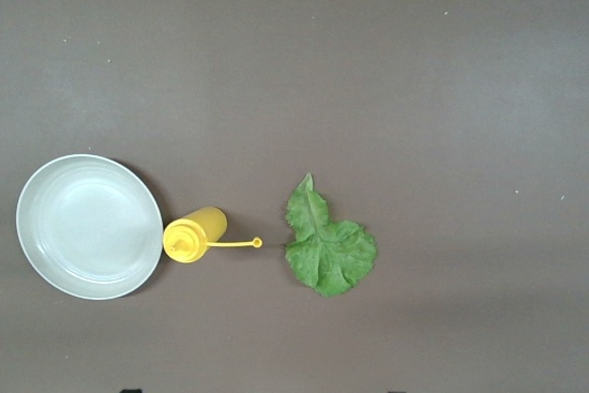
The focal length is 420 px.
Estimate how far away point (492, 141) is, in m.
0.550
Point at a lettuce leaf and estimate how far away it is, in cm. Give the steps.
Position in the image: (330, 255)
Endpoints: (287, 210), (358, 280)
Span in the image = √((358 - 287)² + (280 - 210)²) = 100 px
True span ≈ 14.0 cm
Distance from the camera = focal length · true span / span in the image = 420 · 14.0 / 100 = 58.8 cm
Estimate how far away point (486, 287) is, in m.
0.595
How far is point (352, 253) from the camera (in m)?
0.576
